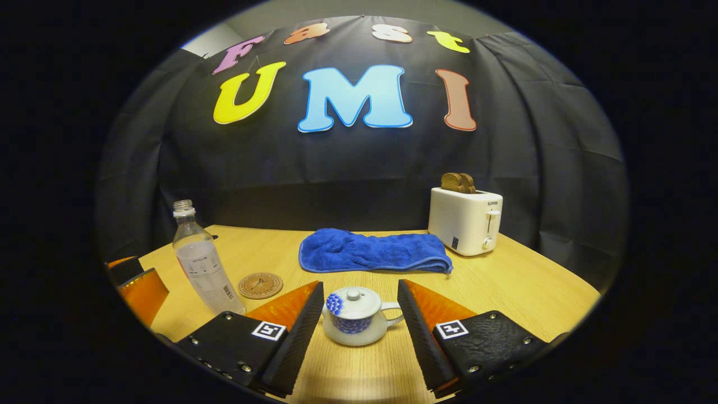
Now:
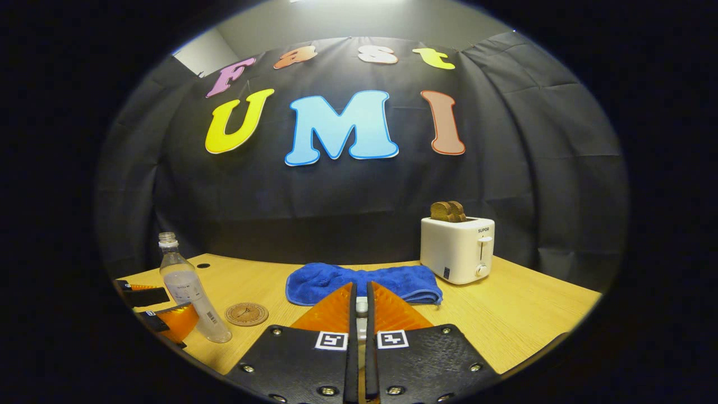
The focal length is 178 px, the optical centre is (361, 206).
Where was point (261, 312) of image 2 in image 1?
[275, 282]
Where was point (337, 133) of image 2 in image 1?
[352, 103]
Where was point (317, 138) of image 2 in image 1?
[331, 106]
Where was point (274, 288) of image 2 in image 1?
[286, 256]
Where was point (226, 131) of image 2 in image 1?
[236, 102]
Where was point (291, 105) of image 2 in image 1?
[304, 76]
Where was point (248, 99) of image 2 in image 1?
[258, 71]
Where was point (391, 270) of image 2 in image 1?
[402, 237]
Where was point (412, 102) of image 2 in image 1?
[427, 79]
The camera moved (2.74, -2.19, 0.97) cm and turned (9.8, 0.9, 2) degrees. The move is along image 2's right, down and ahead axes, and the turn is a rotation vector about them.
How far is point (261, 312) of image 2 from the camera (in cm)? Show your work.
In image 1: (275, 282)
Lens distortion: too large to triangulate
Estimated depth ≈ 24.6 cm
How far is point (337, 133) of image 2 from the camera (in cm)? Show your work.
In image 1: (352, 103)
Lens distortion: too large to triangulate
Estimated depth ≈ 54.5 cm
